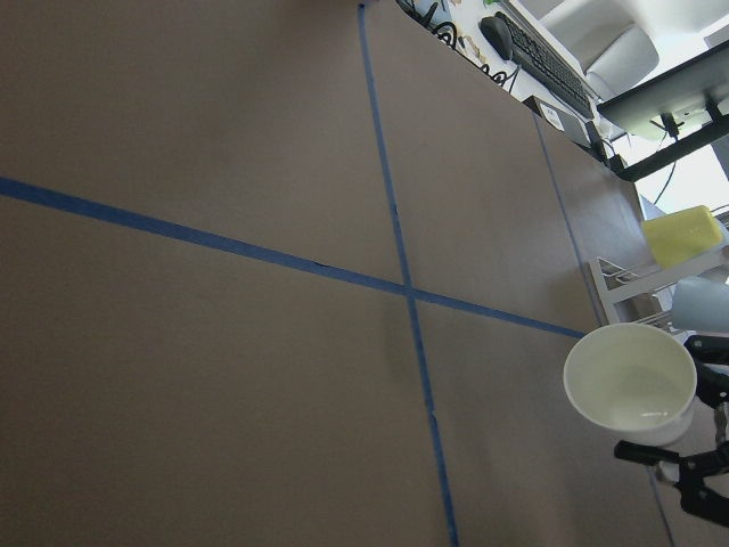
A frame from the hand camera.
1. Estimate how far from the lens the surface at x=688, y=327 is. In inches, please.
approx. 27.2 inches
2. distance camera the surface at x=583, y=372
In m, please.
approx. 0.402 metres
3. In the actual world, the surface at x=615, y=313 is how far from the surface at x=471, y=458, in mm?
approx. 425 millimetres
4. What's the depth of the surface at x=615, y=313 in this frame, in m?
approx. 0.742 metres
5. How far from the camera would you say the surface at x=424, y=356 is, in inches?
approx. 17.1 inches
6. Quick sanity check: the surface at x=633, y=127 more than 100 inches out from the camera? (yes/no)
no
